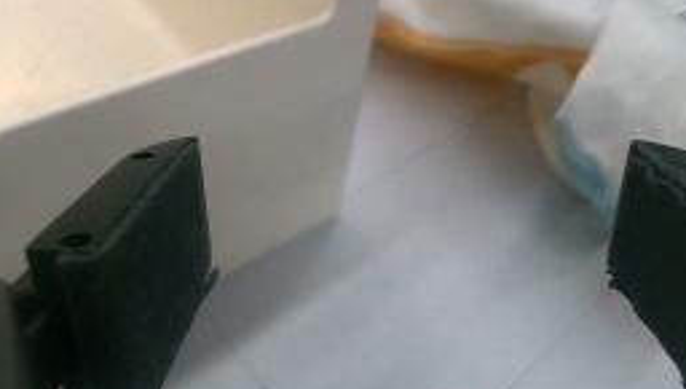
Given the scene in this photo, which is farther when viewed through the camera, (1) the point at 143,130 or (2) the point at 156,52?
(2) the point at 156,52

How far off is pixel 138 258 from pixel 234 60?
6.6 centimetres

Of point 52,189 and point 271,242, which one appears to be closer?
point 52,189

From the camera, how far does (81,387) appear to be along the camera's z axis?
0.080 metres

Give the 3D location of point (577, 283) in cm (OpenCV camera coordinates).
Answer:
(8.8, 3.3, 21.3)

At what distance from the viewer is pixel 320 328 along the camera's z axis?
190mm

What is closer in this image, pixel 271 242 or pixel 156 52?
pixel 271 242

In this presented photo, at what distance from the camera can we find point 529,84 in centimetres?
28.6

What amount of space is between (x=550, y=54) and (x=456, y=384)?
0.423 feet

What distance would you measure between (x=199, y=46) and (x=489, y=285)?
0.518ft

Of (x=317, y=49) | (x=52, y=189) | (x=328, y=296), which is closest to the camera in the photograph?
(x=52, y=189)

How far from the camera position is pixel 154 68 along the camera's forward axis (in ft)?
0.857

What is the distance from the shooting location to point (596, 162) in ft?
0.617

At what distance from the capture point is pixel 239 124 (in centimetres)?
15.1

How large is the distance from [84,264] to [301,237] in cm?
14.1

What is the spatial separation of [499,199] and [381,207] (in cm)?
5.0

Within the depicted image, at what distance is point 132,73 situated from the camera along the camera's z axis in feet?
0.843

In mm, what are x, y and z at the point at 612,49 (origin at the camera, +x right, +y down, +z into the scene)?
(86, -46, 183)

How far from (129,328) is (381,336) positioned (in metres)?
0.122

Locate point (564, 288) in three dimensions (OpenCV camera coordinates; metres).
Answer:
(0.082, 0.035, 0.211)

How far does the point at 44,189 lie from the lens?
127 mm

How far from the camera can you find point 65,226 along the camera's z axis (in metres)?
0.080

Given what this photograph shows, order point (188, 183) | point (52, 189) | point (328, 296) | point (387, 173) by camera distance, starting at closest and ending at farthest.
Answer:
1. point (188, 183)
2. point (52, 189)
3. point (328, 296)
4. point (387, 173)
